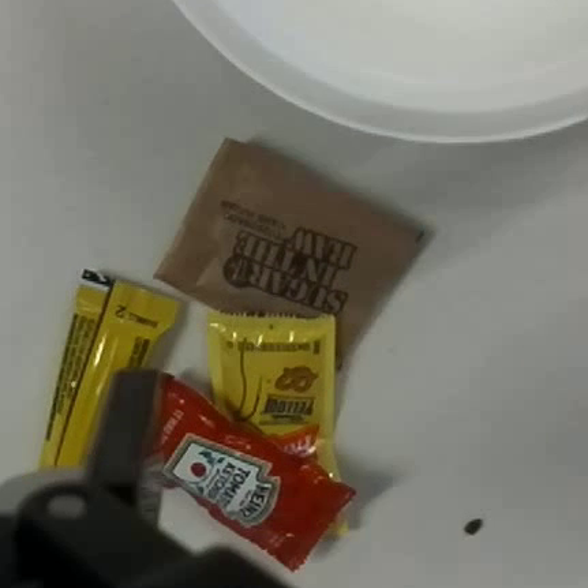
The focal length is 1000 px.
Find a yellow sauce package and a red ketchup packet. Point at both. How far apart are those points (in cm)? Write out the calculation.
Yellow sauce package: pixel (274, 366), depth ≈ 29.9 cm
Red ketchup packet: pixel (254, 480), depth ≈ 30.7 cm
Offset across the image ≈ 3.6 cm
Depth offset = 30.7 - 29.9 = 0.8 cm
Straight-line distance = √(offset across the image² + depth offset²) = √(3.6² + 0.8²) = 3.7 cm
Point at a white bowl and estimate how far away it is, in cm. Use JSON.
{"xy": [459, 11], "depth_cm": 25.2}
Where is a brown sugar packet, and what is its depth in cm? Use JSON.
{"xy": [295, 233], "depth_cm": 28.7}
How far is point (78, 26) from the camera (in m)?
0.271
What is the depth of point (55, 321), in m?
0.302
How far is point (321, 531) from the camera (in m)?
0.312
